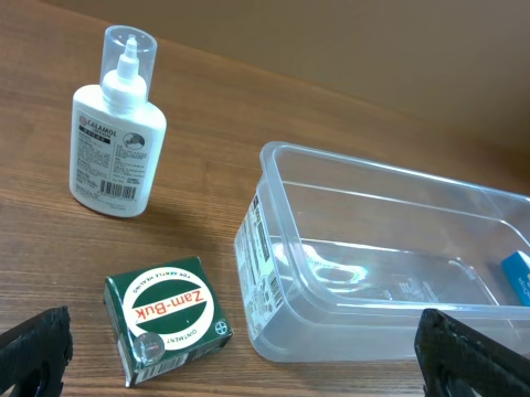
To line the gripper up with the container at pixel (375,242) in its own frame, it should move 131 mm to the right and 126 mm down.
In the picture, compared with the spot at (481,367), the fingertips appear higher.
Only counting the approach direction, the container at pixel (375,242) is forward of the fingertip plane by 237 mm.
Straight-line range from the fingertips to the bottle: 173 mm.
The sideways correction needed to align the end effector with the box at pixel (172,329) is 43 mm to the left.
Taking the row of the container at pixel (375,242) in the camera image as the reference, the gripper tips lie below it.
